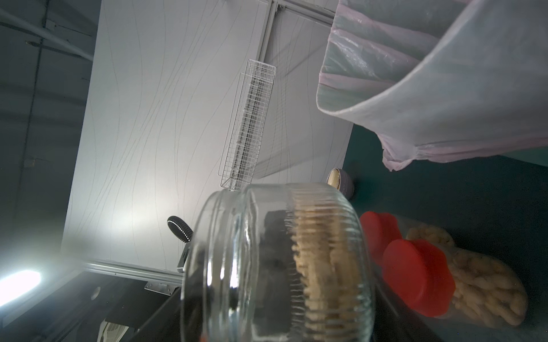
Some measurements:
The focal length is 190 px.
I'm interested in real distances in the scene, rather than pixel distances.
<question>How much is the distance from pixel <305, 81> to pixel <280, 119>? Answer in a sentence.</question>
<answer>Measured point to point, pixel <305, 81> and pixel <280, 119> are 16.7 cm apart.</answer>
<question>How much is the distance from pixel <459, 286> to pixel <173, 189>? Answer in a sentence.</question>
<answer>Measured point to point, pixel <459, 286> and pixel <173, 189> are 82.0 cm apart.</answer>
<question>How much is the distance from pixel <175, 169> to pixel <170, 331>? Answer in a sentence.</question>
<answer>Measured point to point, pixel <175, 169> and pixel <170, 331> are 77.5 cm apart.</answer>
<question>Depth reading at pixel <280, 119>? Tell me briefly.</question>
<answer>The depth of pixel <280, 119> is 75.2 cm.</answer>
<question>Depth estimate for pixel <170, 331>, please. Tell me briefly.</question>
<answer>The distance between the lens and pixel <170, 331> is 6.3 cm.</answer>
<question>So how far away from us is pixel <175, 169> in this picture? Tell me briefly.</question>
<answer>The distance between the lens and pixel <175, 169> is 74.2 cm.</answer>
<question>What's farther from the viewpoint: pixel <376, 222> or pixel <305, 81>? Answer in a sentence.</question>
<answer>Ranking pixel <376, 222> and pixel <305, 81> by depth, the farther comes out as pixel <305, 81>.</answer>
